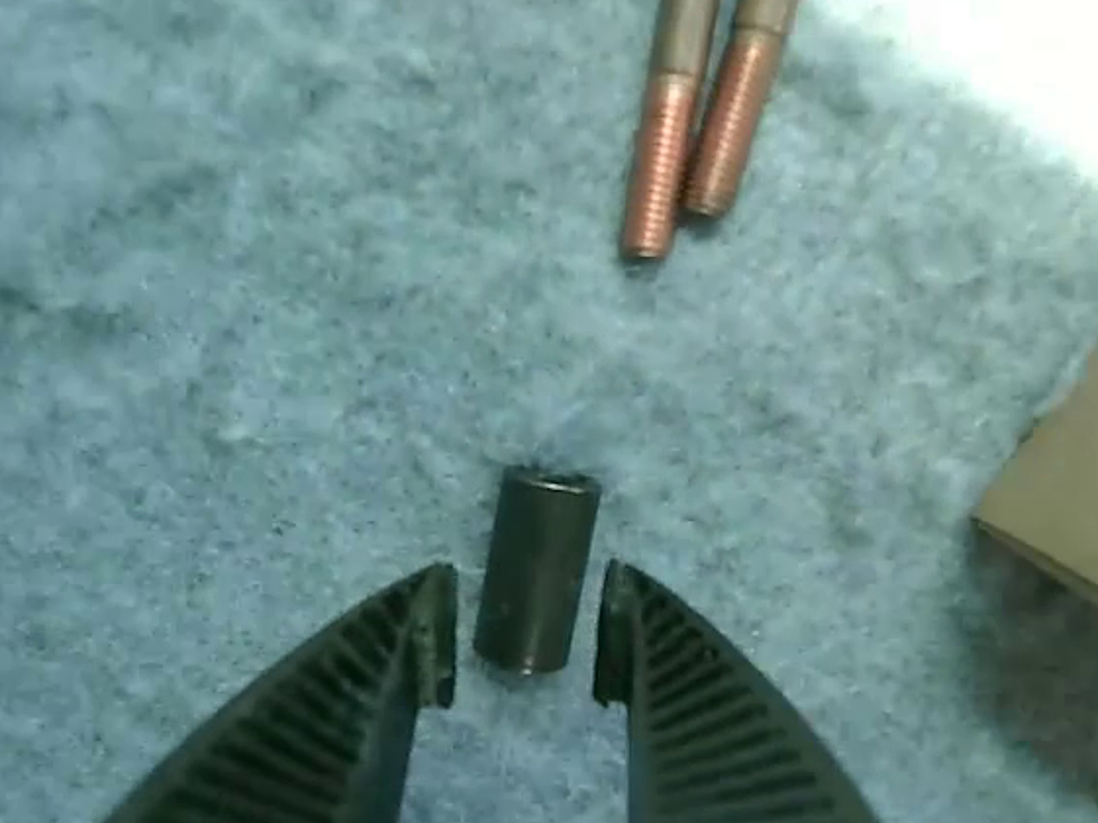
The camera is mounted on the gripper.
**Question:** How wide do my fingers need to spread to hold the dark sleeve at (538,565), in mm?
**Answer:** Approximately 17 mm.

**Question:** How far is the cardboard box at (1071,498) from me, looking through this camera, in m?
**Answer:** Approximately 0.139 m.

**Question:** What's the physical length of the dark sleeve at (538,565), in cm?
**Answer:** Approximately 3.5 cm.

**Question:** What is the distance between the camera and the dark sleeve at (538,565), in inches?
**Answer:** Approximately 5.9 in.

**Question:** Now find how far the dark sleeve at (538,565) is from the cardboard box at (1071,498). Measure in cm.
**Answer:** Approximately 8.5 cm.

